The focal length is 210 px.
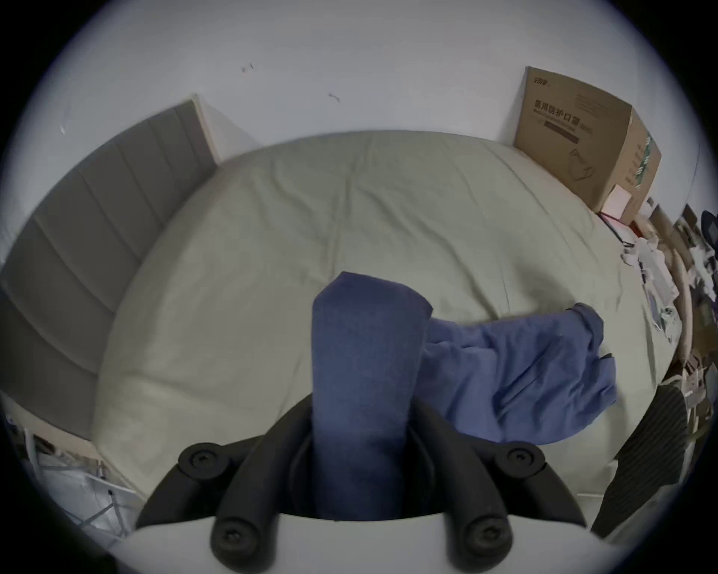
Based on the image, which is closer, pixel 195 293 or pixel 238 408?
pixel 238 408

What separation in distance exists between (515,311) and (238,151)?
1151mm

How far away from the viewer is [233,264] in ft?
1.334

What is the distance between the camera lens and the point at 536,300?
25.7 cm

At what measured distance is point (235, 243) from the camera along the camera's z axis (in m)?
0.455

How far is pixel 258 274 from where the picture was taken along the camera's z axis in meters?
0.373

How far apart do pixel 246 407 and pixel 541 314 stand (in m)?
0.437

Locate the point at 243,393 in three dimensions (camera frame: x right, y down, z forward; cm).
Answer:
(-15.7, 14.4, 23.8)

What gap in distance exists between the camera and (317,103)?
649mm

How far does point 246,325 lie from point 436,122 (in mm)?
1059

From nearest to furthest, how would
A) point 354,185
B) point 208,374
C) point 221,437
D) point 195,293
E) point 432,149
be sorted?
point 221,437 < point 208,374 < point 195,293 < point 354,185 < point 432,149

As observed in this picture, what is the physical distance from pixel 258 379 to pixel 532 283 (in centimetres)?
44.4

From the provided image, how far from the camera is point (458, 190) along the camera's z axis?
47.0 cm

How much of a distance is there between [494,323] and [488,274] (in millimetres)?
108

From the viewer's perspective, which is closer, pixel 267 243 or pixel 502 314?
pixel 502 314

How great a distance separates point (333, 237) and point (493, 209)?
0.367m

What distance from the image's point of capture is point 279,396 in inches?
9.17

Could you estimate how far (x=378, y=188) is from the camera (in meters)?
0.512

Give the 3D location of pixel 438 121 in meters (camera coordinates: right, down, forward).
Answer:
(0.357, -0.757, 0.727)

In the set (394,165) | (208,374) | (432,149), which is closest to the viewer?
(208,374)

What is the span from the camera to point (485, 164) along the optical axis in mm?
582

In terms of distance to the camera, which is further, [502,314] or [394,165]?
[394,165]

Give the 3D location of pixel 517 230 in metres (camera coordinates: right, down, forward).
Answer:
(0.333, -0.122, 0.358)
